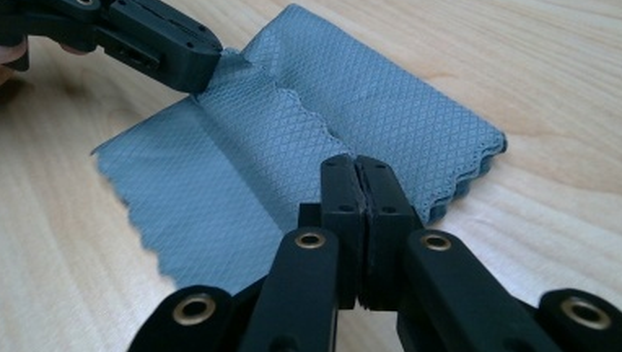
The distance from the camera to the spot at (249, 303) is 6.2 cm.
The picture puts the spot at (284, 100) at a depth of 13.0 cm.
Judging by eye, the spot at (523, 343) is 4.6 cm from the camera.
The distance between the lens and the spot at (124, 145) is 16.0 cm.
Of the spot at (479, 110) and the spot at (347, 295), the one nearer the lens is the spot at (347, 295).
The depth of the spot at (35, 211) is 15.2 cm.
